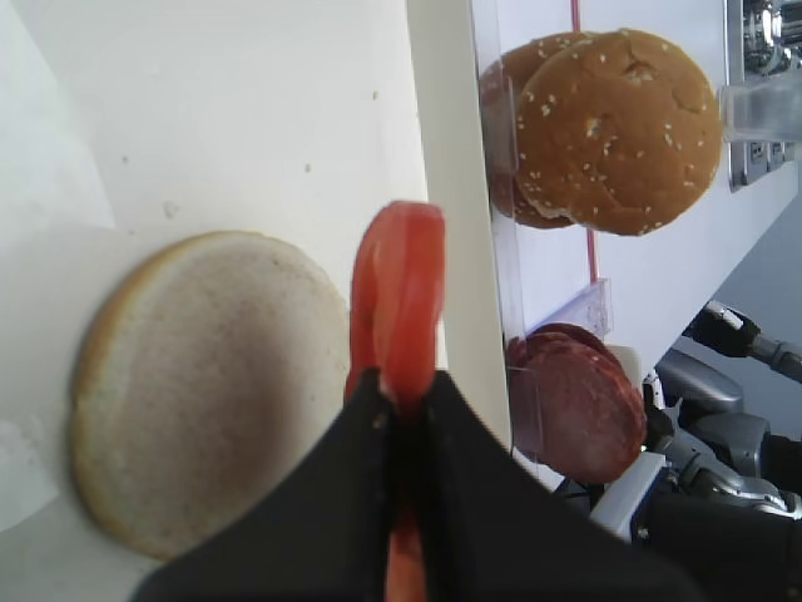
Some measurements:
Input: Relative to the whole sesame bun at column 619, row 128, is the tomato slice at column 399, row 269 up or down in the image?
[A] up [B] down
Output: [B] down
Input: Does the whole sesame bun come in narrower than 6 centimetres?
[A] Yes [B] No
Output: [B] No
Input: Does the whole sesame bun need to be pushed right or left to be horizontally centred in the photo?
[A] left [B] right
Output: [A] left
